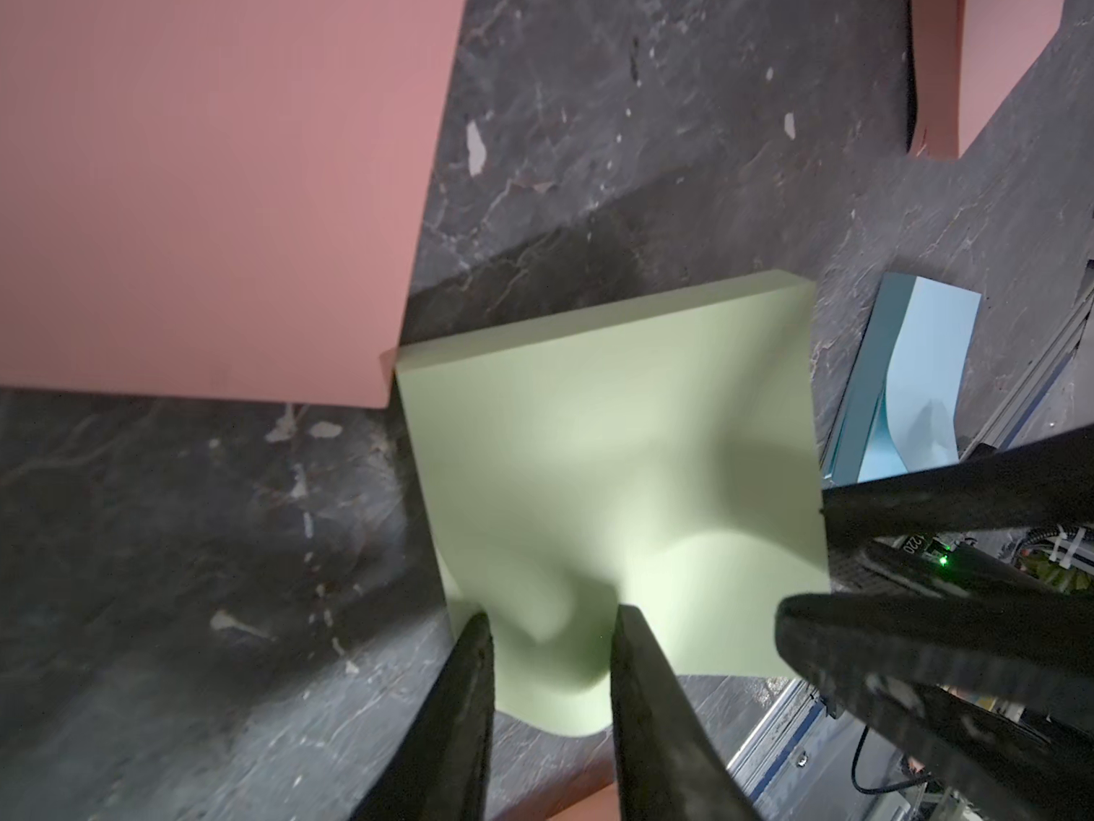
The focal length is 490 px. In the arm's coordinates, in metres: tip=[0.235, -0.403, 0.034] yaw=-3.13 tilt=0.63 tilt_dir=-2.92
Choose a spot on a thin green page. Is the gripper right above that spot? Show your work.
Thin green page: pixel (616, 433)
Going straight down, the gripper lands at: (554, 642)
Offset right in the image ≈ 0.009 m
Offset up in the image ≈ 0.042 m
Image right, in the arm's axes = (cos(yaw), sin(yaw)) = (cos(-3.13), sin(-3.13)) = (-1.000, -0.012)
Image up, in the arm's axes = (-sin(yaw), cos(yaw)) = (0.012, -1.000)
Move = offset right * image right + offset up * image up = 0.009 * (-1.000, -0.012) + 0.042 * (0.012, -1.000) = (-0.008, -0.042) m
Target = tip + move = (0.235, -0.403) + (-0.008, -0.042) = (0.227, -0.445) m
Distance to move = sqrt((-0.008)^2 + (-0.042)^2) = 0.043 m
Lined up (within 0.02 m)? 0.043 >= 0.02, so no
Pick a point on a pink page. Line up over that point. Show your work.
Pink page: pixel (154, 132)
Going straight down, the gripper lands at: (554, 642)
Offset right in the image ≈ -0.044 m
Offset up in the image ≈ 0.085 m
Image right, in the arm's axes = (cos(yaw), sin(yaw)) = (cos(-3.13), sin(-3.13)) = (-1.000, -0.012)
Image up, in the arm's axes = (-sin(yaw), cos(yaw)) = (0.012, -1.000)
Move = offset right * image right + offset up * image up = -0.044 * (-1.000, -0.012) + 0.085 * (0.012, -1.000) = (0.045, -0.084) m
Target = tip + move = (0.235, -0.403) + (0.045, -0.084) = (0.280, -0.487) m
Distance to move = sqrt(0.045^2 + (-0.084)^2) = 0.095 m
Lined up to begin with (within 0.02 m)? 0.095 >= 0.02, so no
